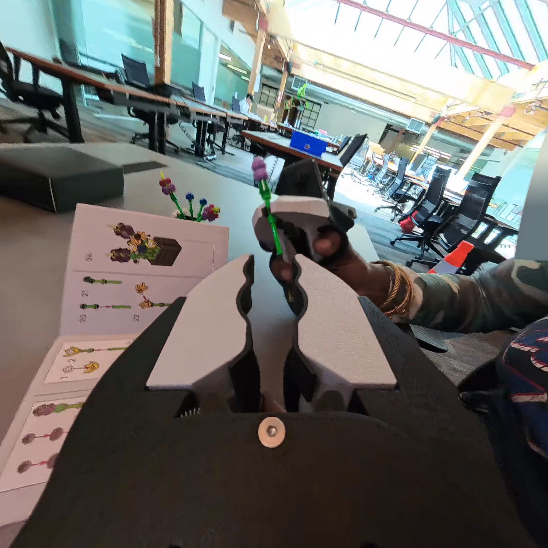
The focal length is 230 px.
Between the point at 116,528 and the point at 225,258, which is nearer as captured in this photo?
the point at 116,528

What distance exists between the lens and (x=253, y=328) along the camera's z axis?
23.3 centimetres

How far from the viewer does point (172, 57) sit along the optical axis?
4717mm

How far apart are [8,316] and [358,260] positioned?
0.295 meters

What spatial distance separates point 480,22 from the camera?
4.021m

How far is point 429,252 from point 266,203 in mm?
3682

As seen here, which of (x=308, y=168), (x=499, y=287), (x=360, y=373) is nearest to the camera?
(x=360, y=373)

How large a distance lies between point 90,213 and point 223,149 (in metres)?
5.105

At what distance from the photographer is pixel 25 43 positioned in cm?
343.2

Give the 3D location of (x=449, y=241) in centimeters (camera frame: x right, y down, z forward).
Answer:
(177.6, -32.9, 233.2)

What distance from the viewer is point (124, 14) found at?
3972 mm

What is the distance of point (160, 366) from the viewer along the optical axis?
0.067 metres

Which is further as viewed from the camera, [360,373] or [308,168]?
[308,168]

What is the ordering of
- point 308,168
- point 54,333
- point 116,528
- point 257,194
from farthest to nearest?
point 257,194
point 308,168
point 54,333
point 116,528

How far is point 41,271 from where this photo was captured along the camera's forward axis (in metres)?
0.214

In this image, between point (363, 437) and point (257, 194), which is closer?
point (363, 437)

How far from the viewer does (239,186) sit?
0.654 meters

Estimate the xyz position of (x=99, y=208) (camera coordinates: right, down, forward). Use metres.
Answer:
(-0.141, -0.052, 0.185)

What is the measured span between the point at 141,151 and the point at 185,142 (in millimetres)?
4324

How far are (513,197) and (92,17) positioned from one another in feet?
26.331

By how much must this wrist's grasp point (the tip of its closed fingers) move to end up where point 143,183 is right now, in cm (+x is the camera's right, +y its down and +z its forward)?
(-26.3, -17.2, 32.0)

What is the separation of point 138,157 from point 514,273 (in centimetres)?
79.2

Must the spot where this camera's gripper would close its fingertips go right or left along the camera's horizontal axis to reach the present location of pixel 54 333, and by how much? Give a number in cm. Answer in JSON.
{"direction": "left", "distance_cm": 16.3}

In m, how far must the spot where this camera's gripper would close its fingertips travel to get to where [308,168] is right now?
0.168

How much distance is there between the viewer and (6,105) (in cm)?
311.2

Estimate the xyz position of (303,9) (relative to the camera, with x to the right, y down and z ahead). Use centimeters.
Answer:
(64.3, -569.4, 495.6)

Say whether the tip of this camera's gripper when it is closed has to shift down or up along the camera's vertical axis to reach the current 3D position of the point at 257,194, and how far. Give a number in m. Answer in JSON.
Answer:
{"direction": "up", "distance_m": 0.209}
